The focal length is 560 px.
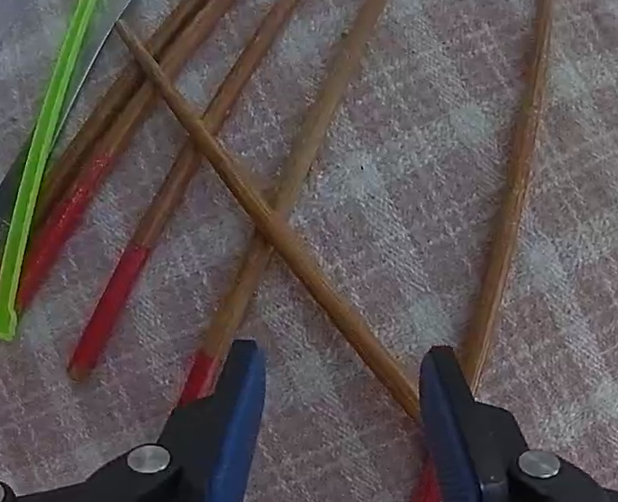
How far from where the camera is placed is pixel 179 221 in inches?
6.59

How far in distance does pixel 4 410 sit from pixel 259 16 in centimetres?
16.0

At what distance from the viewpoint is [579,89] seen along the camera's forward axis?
6.37 inches

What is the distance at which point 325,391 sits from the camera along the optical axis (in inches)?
6.25

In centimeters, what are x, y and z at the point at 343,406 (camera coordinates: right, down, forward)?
(1.0, 4.5, 15.8)

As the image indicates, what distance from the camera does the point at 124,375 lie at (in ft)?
0.538

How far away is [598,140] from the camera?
160mm

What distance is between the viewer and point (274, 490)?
0.514ft

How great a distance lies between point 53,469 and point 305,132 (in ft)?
0.455

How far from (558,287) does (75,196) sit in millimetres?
154

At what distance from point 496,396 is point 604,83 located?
4.27 inches

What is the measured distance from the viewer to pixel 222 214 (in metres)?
0.167

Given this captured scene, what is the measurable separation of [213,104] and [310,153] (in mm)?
36

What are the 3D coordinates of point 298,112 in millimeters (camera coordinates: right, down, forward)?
(-3, -43, 168)

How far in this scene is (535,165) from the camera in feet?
0.527

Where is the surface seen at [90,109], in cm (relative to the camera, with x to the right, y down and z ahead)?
(-7.5, -4.7, 17.4)

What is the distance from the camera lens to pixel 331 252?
0.163 metres

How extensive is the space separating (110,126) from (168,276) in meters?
0.054
